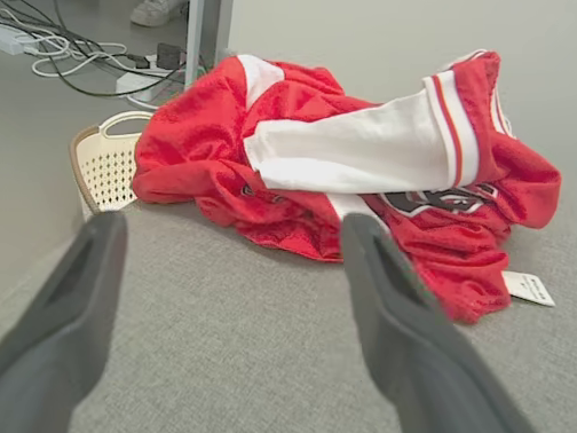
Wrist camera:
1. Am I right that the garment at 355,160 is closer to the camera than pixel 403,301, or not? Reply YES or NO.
NO
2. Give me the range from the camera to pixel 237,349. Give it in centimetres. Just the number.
29.0
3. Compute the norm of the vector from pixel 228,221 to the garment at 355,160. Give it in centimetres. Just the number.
9.4
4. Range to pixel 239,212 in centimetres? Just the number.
34.5
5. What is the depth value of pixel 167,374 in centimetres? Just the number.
27.6
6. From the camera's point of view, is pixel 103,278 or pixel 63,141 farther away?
pixel 63,141
